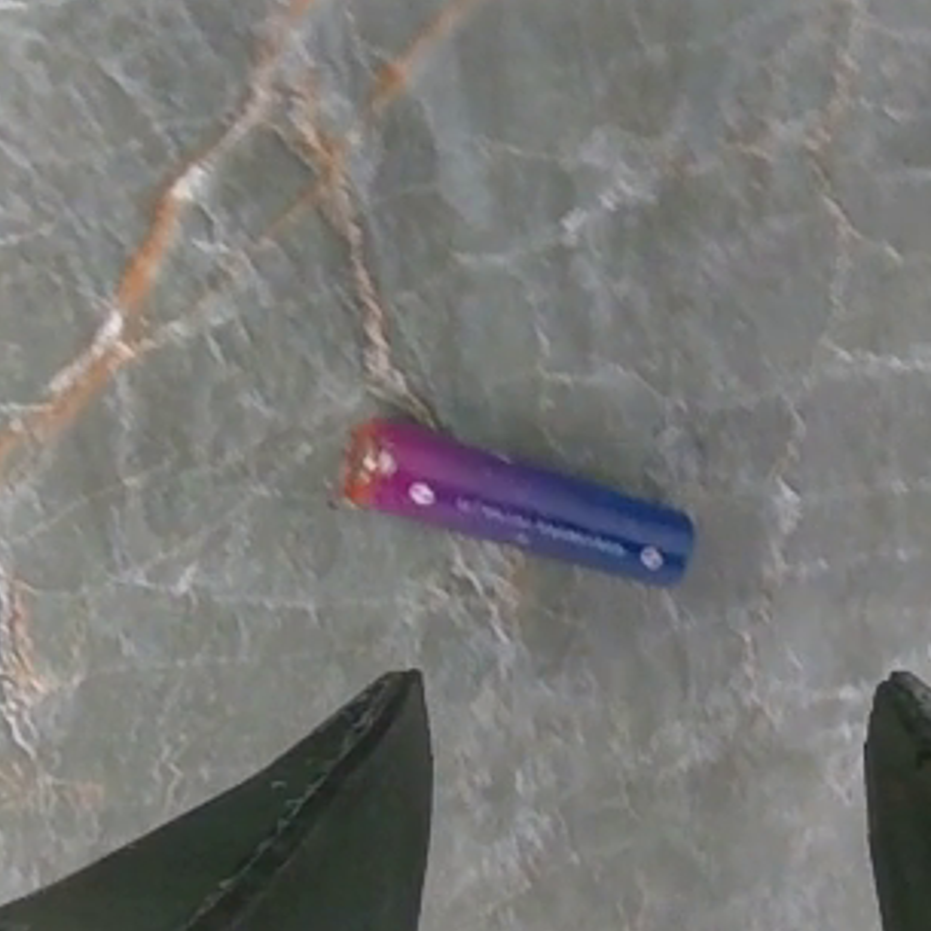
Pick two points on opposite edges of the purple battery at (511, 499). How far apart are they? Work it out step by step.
Actual size ≈ 4.5 cm
Endpoints: (349, 455), (691, 548)
Size in the image = √((691 - 349)² + (548 - 455)²) = 354 px
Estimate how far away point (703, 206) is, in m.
0.152
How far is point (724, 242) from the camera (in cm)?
15.6
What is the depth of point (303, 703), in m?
0.171
